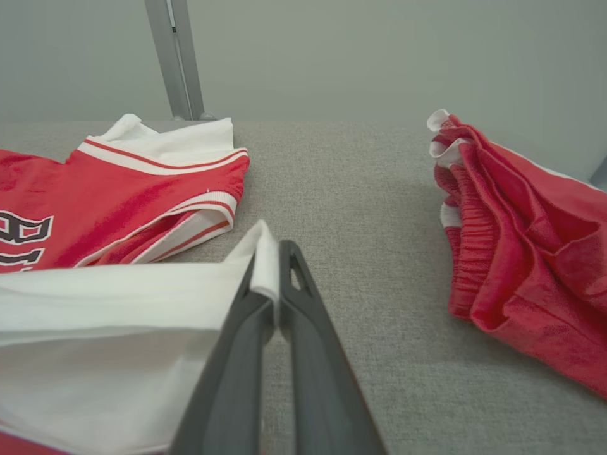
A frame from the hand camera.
shallower of the spot at (585, 271) and the spot at (542, 380):
spot at (585, 271)
the spot at (208, 37) camera range (centimeters):
57.6
range to the spot at (540, 212) (centimeters):
14.0
the spot at (570, 418) to the spot at (245, 19) dist (centimeters):
66.7
depth of the spot at (605, 341) (centimeters):
15.2
